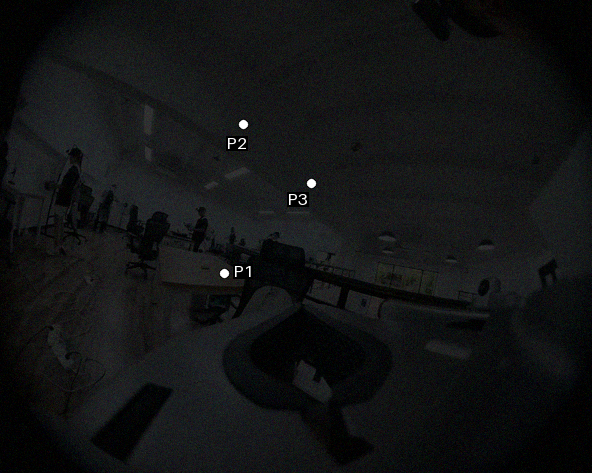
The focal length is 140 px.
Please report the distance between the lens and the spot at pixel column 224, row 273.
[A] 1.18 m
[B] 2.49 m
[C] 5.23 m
[A]
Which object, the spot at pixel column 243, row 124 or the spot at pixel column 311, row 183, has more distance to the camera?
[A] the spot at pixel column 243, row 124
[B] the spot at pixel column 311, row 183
[B]
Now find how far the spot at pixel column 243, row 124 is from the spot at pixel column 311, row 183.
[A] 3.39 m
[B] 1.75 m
[B]
